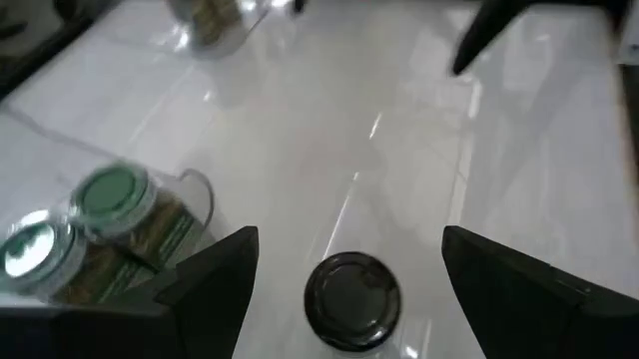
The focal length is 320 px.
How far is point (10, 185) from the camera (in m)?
0.345
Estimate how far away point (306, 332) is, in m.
0.235
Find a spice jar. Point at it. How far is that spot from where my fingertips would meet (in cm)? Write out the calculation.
Where the fingertips would meet: at (352, 239), depth ≈ 11.0 cm
Spice jar: at (134, 217), depth ≈ 17.8 cm
Ahead = object depth - fingertip depth = 17.8 - 11.0 = 6.8 cm
Right of the fingertips ≈ -11.5 cm
Down from the fingertips ≈ 0.1 cm
Distance = sqrt(ahead^2 + right^2 + down^2) = sqrt(6.8^2 + (-11.5)^2 + 0.1^2) = 13.4 cm
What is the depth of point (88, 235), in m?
0.172
